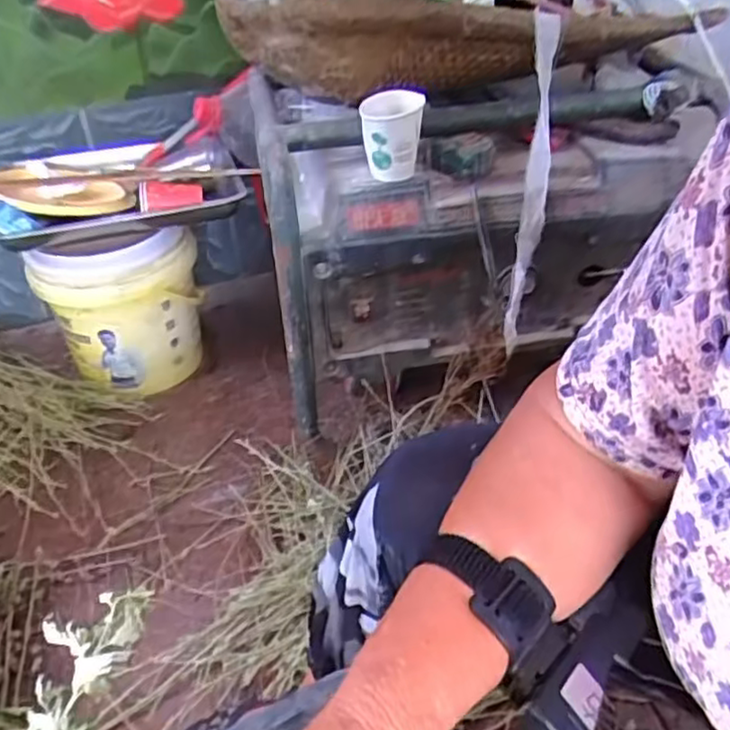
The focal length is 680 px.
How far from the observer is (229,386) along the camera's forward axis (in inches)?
50.11

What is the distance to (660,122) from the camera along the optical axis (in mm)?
836

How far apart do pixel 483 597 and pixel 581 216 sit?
651mm

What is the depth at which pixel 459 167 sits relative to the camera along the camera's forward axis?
32.32 inches

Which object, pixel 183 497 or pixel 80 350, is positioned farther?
pixel 80 350

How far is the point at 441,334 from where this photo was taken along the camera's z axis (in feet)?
3.124

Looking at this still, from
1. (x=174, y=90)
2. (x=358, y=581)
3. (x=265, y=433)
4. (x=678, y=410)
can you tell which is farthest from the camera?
(x=174, y=90)

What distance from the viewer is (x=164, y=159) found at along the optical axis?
1.188m

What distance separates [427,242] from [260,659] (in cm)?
53.7

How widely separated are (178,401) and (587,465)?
3.240 ft

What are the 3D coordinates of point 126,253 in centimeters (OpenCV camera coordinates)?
(-37.7, -17.6, 106.9)

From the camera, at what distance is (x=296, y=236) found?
82.1 centimetres

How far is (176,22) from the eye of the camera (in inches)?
50.14

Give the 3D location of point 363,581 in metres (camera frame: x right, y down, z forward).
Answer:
(-0.001, 0.156, 0.489)

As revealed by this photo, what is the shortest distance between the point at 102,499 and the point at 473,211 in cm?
70.6

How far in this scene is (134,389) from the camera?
124.9cm

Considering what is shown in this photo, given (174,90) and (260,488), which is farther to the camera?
(174,90)

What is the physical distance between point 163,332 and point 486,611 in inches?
39.39

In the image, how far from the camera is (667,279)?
28.9 centimetres

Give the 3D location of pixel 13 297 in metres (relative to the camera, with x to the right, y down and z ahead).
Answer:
(-0.767, -0.147, 1.474)

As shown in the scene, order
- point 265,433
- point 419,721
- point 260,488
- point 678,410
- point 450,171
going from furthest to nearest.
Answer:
point 265,433 → point 260,488 → point 450,171 → point 678,410 → point 419,721

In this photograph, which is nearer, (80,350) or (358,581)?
(358,581)

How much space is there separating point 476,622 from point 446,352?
66.9 cm
